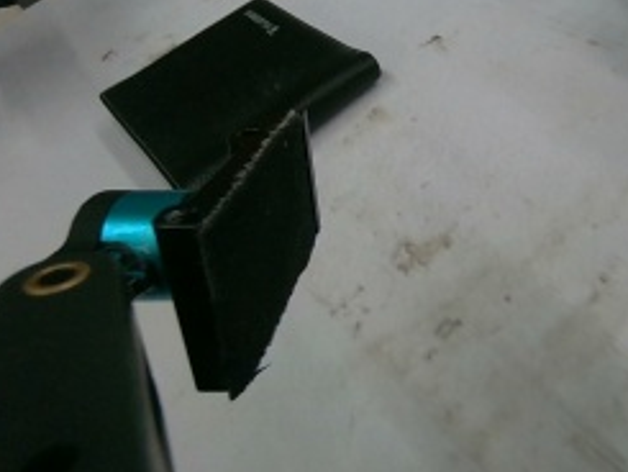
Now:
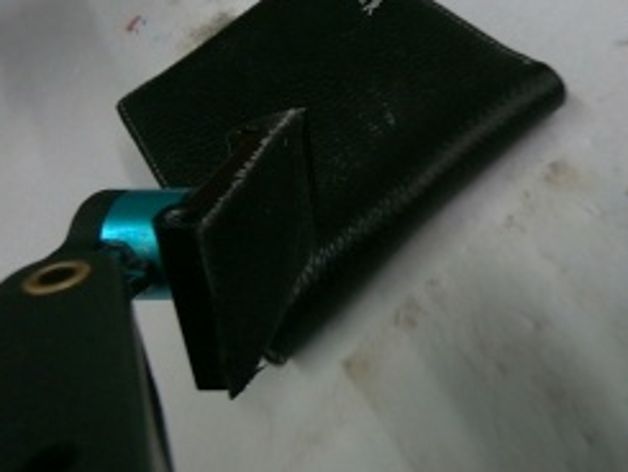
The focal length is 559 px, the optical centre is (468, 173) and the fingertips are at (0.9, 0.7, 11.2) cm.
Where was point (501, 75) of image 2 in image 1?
[343, 60]
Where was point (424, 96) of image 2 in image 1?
[297, 73]
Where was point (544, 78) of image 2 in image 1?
[367, 60]
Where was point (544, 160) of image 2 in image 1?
[368, 107]
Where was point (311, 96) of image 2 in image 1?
[230, 80]
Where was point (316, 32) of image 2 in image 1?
[236, 46]
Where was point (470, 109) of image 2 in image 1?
[322, 77]
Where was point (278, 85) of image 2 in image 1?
[210, 76]
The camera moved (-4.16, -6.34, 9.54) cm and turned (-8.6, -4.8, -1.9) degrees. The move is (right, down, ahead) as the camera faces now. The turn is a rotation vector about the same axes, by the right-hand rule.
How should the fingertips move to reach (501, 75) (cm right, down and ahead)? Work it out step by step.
In image 1: (343, 60)
Lens distortion: small
Without the rotation = (343, 60) rotated by (8.6, 4.8, 1.9) degrees = (392, -32)
Parallax in x = 392 - 501 = -109 px
Pixels from centre = 392 - 468 = -76 px
Depth = (focal length * move right - pixels from centre * move ahead) / parallax = (559 * (-4.16) - (-76) * 9.54) / (-109) = (-2325.44 - (-725.04)) / (-109) = -1600.4 / (-109) = 14.7 cm
Right of the camera = (x - centre x) * depth / focal length = (501 - 468) * 14.7 / 559 = 0.9 cm
Down from the camera = (y - centre y) * depth / focal length = (75 - 173) * 14.7 / 559 = -2.6 cm
Offset = (right, down, depth) - fingertips = (0.9, -2.6, 14.7) - (0.9, 0.7, 11.2) = (0.0, -3.3, 3.5) cm
Between the fingers? no
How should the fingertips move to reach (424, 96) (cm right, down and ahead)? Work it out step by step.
In image 1: (297, 73)
Lens distortion: small
Without the rotation = (297, 73) rotated by (8.6, 4.8, 1.9) degrees = (346, -18)
Parallax in y = -18 - 96 = -114 px
Pixels from centre = -18 - 173 = -191 px
Depth = (focal length * move down - pixels from centre * move ahead) / parallax = (559 * (-6.34) - (-191) * 9.54) / (-114) = (-3544.06 - (-1822.14)) / (-114) = -1721.92 / (-114) = 15.1 cm
Right of the camera = (x - centre x) * depth / focal length = (424 - 468) * 15.1 / 559 = -1.2 cm
Down from the camera = (y - centre y) * depth / focal length = (96 - 173) * 15.1 / 559 = -2.1 cm
Offset = (right, down, depth) - fingertips = (-1.2, -2.1, 15.1) - (0.9, 0.7, 11.2) = (-2.1, -2.8, 3.9) cm
Between the fingers? no
